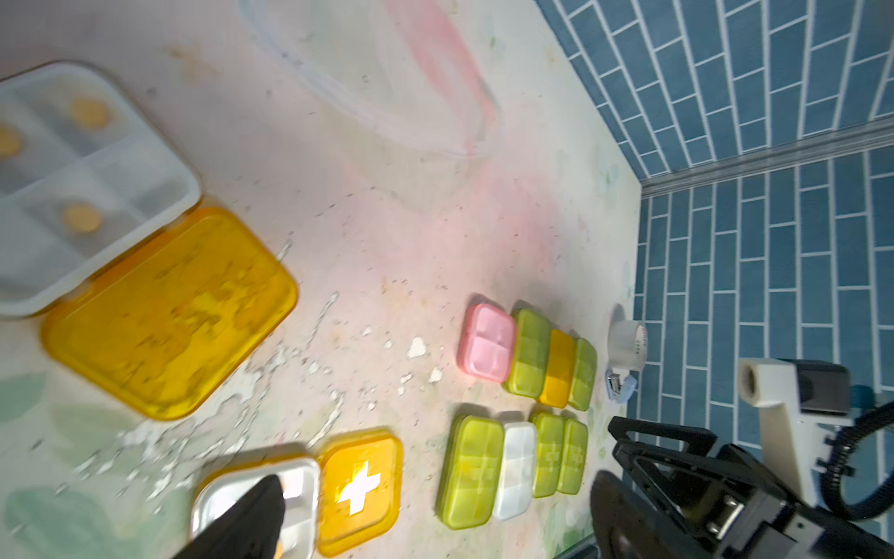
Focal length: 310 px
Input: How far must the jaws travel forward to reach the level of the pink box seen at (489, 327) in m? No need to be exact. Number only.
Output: 0.22
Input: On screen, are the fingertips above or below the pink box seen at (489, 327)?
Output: below
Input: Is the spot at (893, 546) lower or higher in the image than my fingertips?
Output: lower
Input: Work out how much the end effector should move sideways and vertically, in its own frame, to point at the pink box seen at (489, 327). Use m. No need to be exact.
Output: 0.05 right, then 0.08 down
